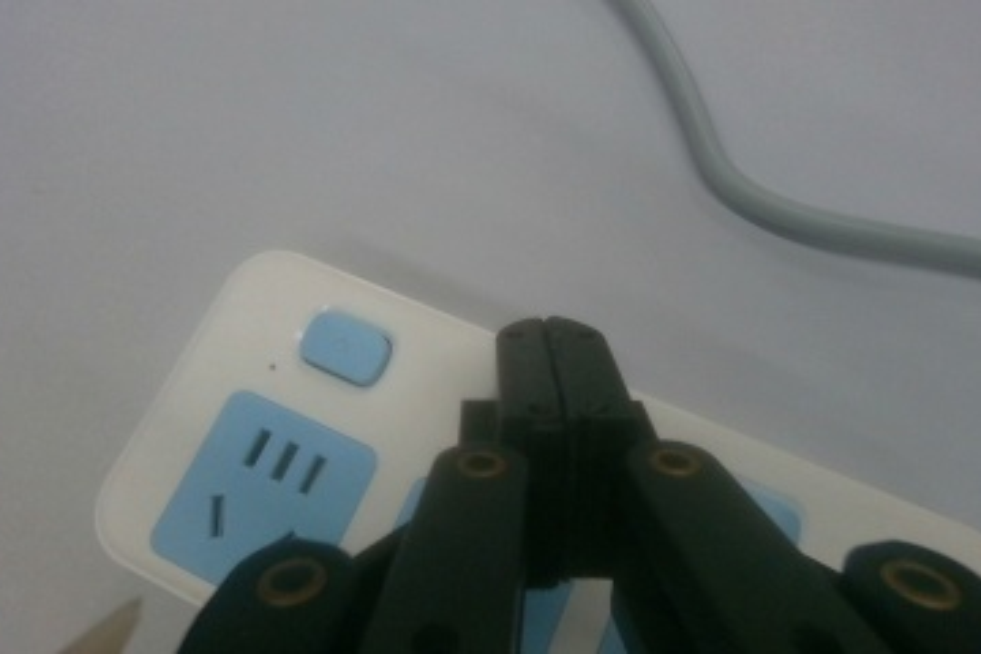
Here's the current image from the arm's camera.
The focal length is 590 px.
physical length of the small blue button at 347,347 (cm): 1.9
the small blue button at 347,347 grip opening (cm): 1.2
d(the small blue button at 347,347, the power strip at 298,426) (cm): 1.8
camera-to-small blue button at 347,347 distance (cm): 12.1
